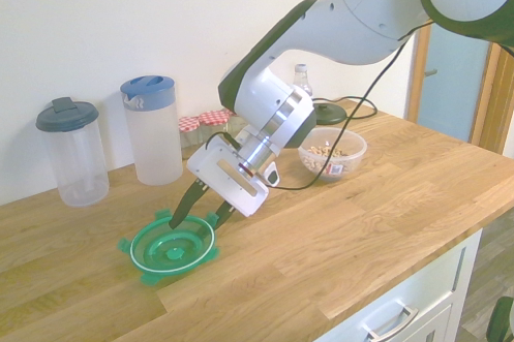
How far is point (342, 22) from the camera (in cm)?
50.8
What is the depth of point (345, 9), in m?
0.501
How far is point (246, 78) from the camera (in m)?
0.672
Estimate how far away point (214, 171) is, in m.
0.738
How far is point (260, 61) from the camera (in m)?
0.639
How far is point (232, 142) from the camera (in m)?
0.756
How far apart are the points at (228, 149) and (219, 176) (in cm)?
5.3
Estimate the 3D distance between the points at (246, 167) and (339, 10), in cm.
35.5
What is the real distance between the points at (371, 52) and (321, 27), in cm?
7.2
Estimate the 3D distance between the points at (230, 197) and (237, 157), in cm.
8.3
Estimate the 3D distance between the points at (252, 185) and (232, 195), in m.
0.052
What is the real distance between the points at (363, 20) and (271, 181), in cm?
40.3
